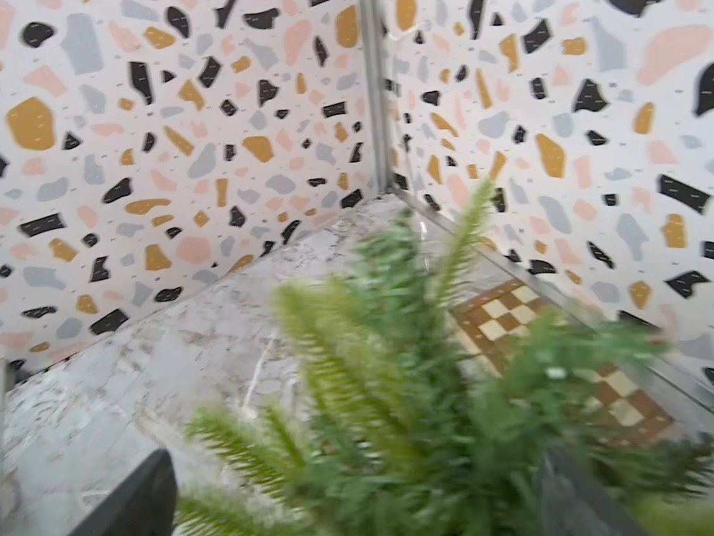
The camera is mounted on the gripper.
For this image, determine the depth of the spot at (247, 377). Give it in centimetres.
~60.5 centimetres

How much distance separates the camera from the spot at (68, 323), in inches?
~28.3 inches

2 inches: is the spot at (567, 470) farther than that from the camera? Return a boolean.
true

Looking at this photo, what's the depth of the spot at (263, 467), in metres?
~0.228 metres

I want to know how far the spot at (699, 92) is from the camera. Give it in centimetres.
~40.5 centimetres

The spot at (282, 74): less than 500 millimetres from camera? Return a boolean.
false

